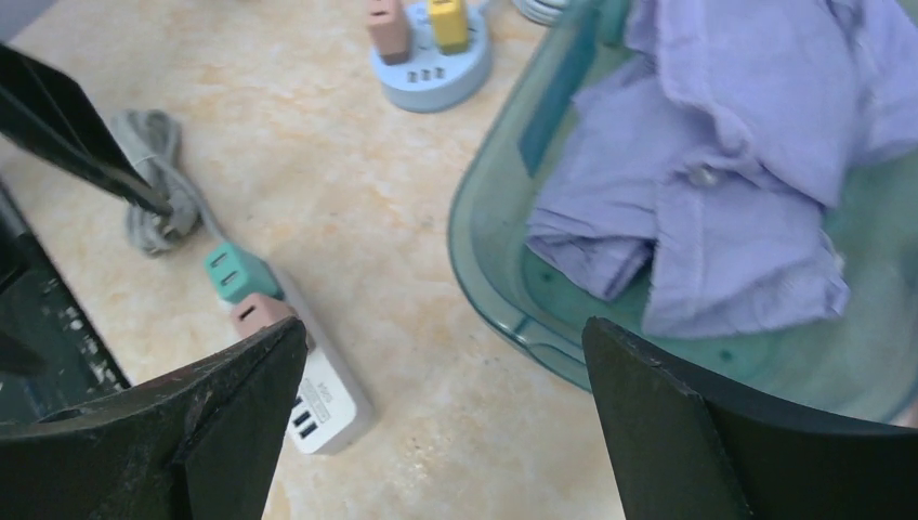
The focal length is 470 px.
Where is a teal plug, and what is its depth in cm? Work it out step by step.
Pixel: (240, 275)
Endpoints: (218, 291), (264, 263)
Apparent size = √((264 − 218)² + (291 − 263)²) = 54 px
Actual size ≈ 3.9 cm
Distance from the camera = focal length × actual size ÷ apparent size = 470 × 3.9 ÷ 54 = 33.9 cm
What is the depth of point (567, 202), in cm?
32.3
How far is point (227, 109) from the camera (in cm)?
48.3
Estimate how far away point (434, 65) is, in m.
0.407
